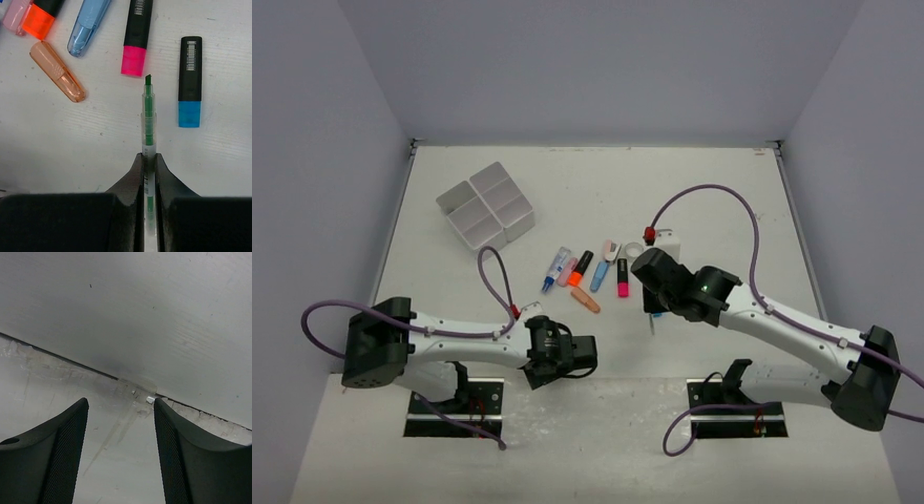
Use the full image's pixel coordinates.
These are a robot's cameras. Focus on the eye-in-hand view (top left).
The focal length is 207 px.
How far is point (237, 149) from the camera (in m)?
0.265
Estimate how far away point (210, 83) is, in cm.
25.0
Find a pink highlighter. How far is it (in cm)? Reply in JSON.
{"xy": [136, 37], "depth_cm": 23.1}
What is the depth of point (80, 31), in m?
0.238
